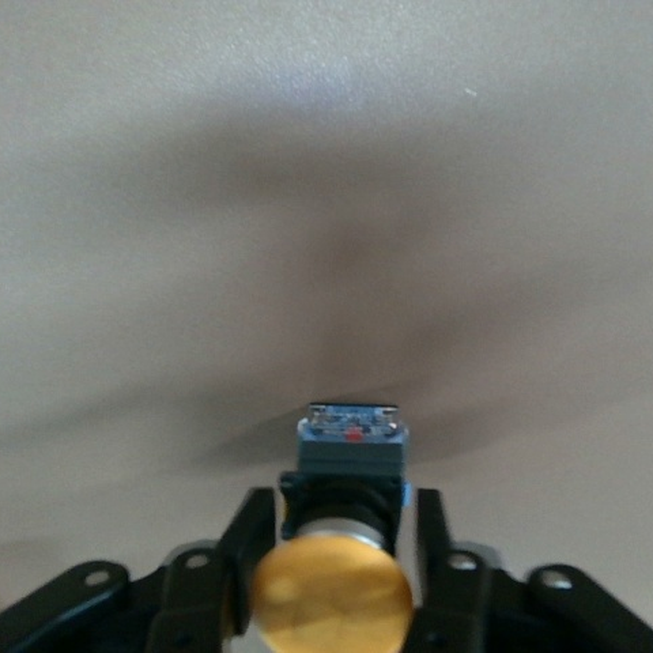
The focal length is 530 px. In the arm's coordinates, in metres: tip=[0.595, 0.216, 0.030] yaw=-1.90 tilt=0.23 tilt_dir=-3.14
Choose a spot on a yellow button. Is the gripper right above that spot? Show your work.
Yellow button: pixel (329, 592)
Spot straight below the gripper: (348, 520)
Offset right in the image ≈ -0.005 m
Offset up in the image ≈ 0.014 m (measured in the arm's xy plane; from this camera angle, the point appears below the landing spot)
Image right, in the arm's axes = (cos(yaw), sin(yaw)) = (cos(-1.90), sin(-1.90)) = (-0.323, -0.946)
Image up, in the arm's axes = (-sin(yaw), cos(yaw)) = (0.946, -0.323)
Move = offset right · image right + offset up · image up = -0.005 · (-0.323, -0.946) + 0.014 · (0.946, -0.323) = (0.015, 0.000) m
Target = tip + move = (0.595, 0.216) + (0.015, 0.000) = (0.610, 0.216) m
Length of the move = √(0.015² + 0.000²) = 0.015 m
Lined up (within 0.02 m)? 0.015 < 0.02, so yes
